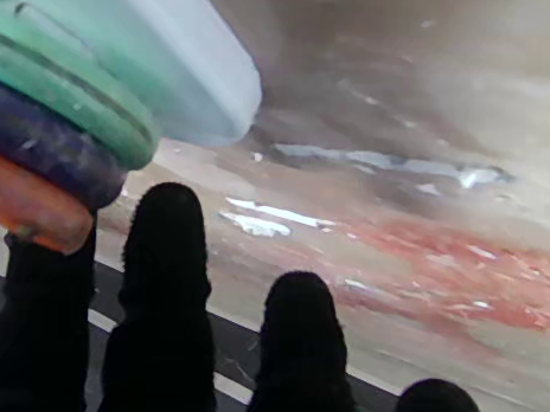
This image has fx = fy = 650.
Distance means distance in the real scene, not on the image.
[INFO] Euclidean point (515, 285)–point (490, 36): 130 mm
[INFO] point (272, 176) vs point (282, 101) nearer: Point (282, 101)
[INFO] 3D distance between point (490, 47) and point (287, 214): 132 mm
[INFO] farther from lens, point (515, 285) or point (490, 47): Point (515, 285)
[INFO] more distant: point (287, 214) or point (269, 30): Point (287, 214)
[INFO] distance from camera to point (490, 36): 96 mm
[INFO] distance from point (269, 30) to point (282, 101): 29 mm
